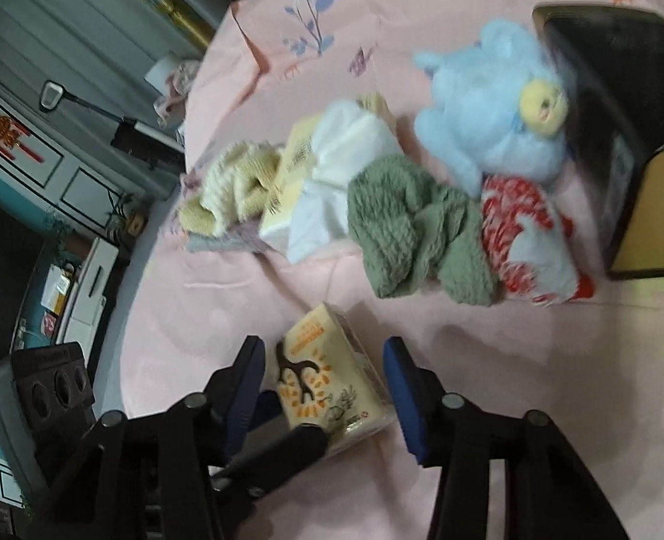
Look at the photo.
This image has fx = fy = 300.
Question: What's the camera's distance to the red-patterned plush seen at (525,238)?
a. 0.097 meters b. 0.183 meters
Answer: a

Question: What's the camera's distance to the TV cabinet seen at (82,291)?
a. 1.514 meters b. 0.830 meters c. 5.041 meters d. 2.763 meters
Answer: a

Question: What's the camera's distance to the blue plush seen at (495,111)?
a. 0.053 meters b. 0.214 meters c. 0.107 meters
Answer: c

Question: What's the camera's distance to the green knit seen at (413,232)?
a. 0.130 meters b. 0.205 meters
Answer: a

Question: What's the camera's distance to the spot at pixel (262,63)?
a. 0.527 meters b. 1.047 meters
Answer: a

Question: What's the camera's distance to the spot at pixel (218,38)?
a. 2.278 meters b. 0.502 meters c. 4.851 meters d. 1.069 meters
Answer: b

